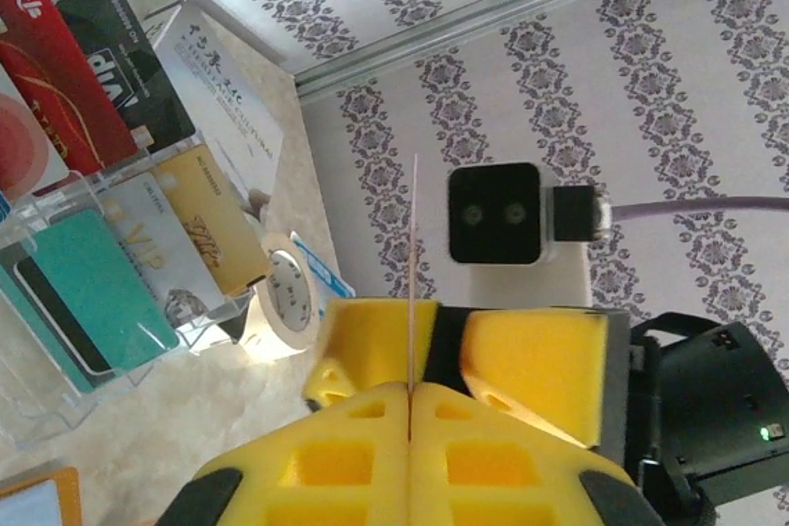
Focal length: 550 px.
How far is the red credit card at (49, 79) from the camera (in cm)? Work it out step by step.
True size ≈ 3.3 cm
Edge pixels: (23, 96), (86, 58)
Apparent size = √((86 - 23)² + (96 - 58)²) = 74 px
Depth = focal length · true size / apparent size = 550 · 3.3 / 74 = 24.5 cm
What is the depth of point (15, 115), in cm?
24.8
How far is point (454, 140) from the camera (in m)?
0.797
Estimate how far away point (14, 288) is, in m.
0.262
